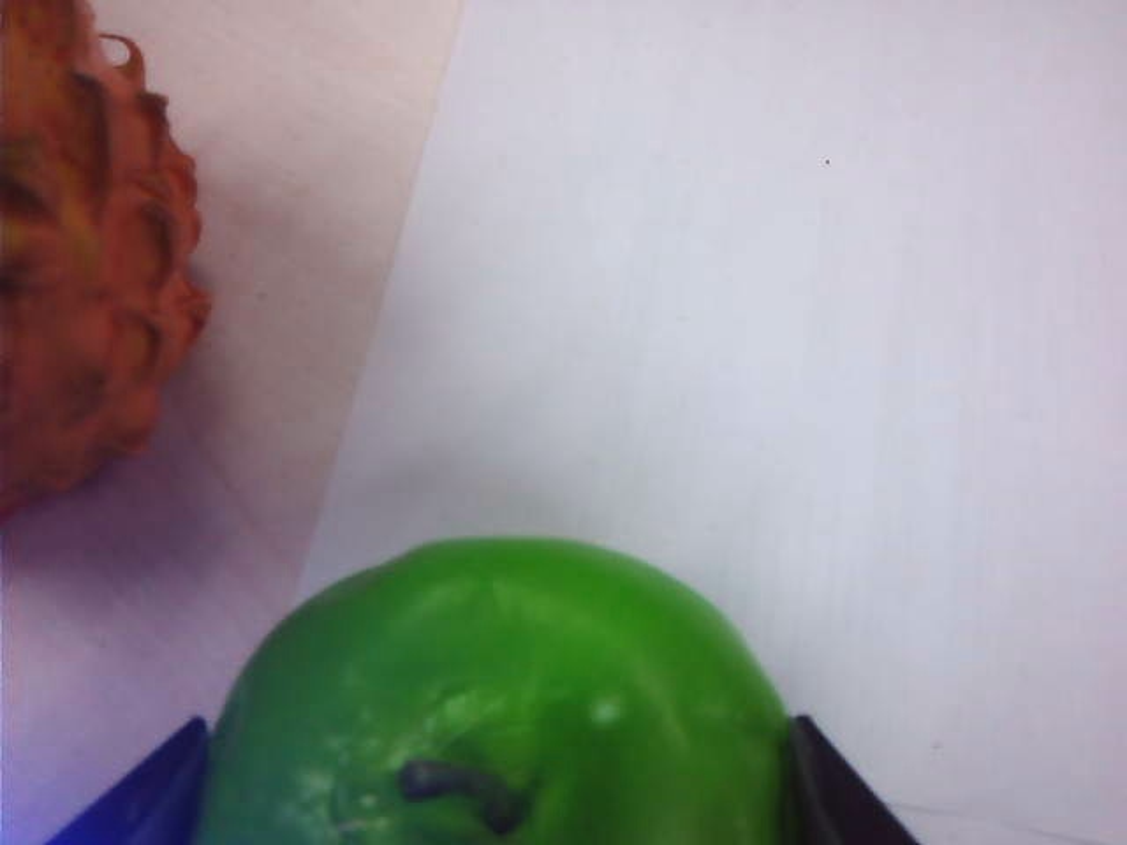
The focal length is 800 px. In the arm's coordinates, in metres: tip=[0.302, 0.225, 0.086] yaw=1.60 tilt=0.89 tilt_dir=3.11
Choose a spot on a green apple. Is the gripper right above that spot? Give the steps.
Green apple: at (502, 696)
Going straight down, the gripper lands at: (498, 731)
Gap right in the picture ≈ 0.000 m
Gap up in the picture ≈ 0.004 m
Picture right, in the arm's axes = (cos(yaw), sin(yaw)) = (cos(1.60), sin(1.60)) = (-0.029, 1.000)
Picture up, in the arm's axes = (-sin(yaw), cos(yaw)) = (-1.000, -0.029)
Move = gap right × picture right + gap up × picture up = 0.000 × (-0.029, 1.000) + 0.004 × (-1.000, -0.029) = (-0.004, 0.000) m
Target = tip + move = (0.302, 0.225) + (-0.004, 0.000) = (0.298, 0.225) m
Length of the move = √((-0.004)² + 0.000²) = 0.004 m
Lined up (within 0.02 m)? 0.004 < 0.02, so yes
